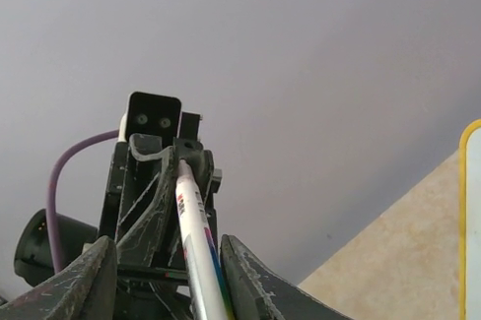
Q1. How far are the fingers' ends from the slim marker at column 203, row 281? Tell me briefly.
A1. I'd put it at 2.6 centimeters.

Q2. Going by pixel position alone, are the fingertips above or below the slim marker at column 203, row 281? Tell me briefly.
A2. In the photo, the fingertips are above the slim marker at column 203, row 281.

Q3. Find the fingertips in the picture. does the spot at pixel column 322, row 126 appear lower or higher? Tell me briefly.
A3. In the picture, the spot at pixel column 322, row 126 appears higher than the fingertips.

